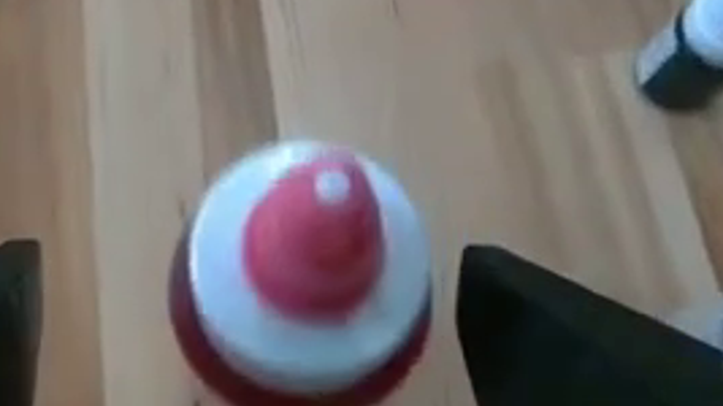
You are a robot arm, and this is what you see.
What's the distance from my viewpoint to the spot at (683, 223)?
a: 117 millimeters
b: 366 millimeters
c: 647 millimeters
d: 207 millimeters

d: 207 millimeters

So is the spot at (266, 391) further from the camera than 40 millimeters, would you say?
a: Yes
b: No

a: Yes

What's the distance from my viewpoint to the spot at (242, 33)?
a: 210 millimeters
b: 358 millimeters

a: 210 millimeters

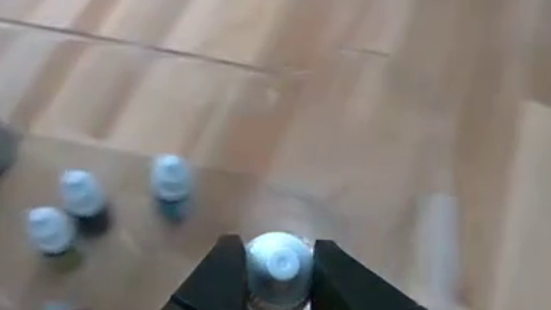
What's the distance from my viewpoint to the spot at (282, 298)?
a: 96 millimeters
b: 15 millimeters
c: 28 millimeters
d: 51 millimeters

a: 96 millimeters

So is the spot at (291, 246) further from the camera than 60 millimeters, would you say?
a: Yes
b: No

a: Yes

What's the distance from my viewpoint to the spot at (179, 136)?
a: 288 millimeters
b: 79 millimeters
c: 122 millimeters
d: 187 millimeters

a: 288 millimeters

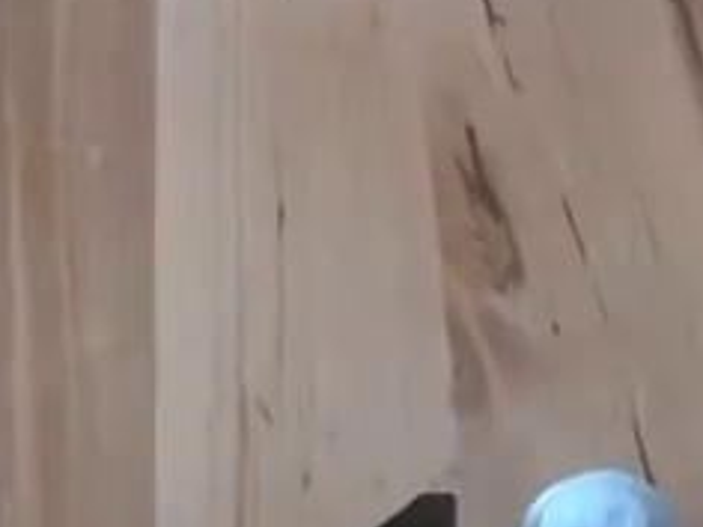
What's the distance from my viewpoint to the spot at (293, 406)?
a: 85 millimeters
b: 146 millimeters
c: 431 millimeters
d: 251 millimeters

b: 146 millimeters

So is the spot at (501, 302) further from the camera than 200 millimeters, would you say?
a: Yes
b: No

b: No

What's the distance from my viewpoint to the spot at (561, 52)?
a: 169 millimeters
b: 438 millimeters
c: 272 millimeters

a: 169 millimeters

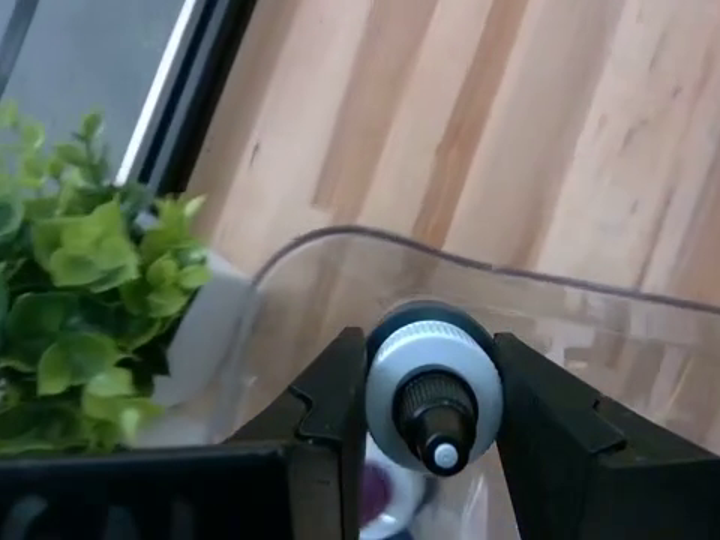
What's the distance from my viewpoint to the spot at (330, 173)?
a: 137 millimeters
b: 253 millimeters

b: 253 millimeters

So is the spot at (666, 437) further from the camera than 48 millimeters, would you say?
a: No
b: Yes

b: Yes

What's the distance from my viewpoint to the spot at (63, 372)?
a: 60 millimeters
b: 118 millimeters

b: 118 millimeters

